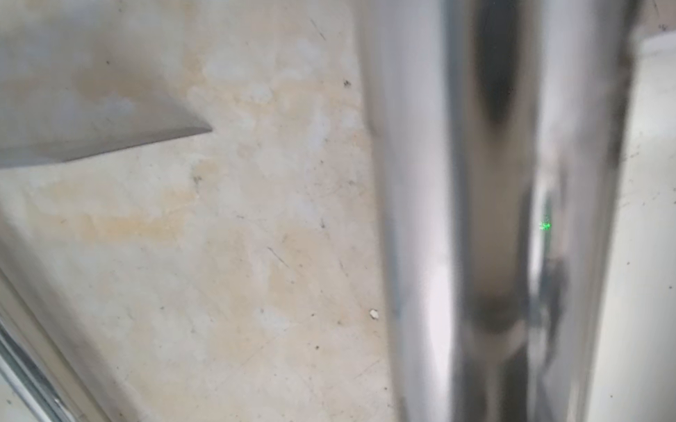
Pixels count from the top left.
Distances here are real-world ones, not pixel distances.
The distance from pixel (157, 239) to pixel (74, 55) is 0.07 m.
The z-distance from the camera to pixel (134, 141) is 0.21 m.
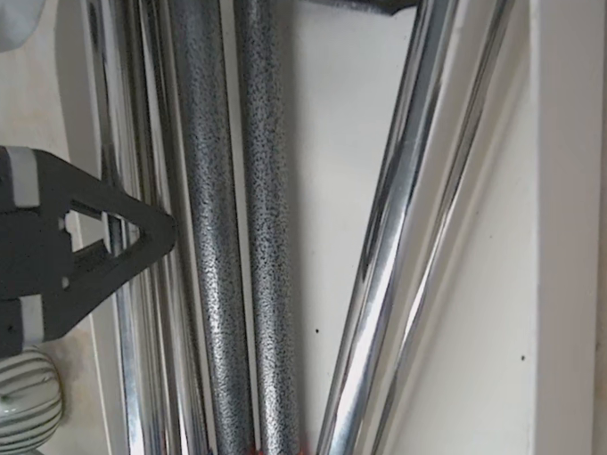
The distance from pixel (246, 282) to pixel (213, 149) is 0.07 m.
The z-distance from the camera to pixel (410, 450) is 0.28 m.
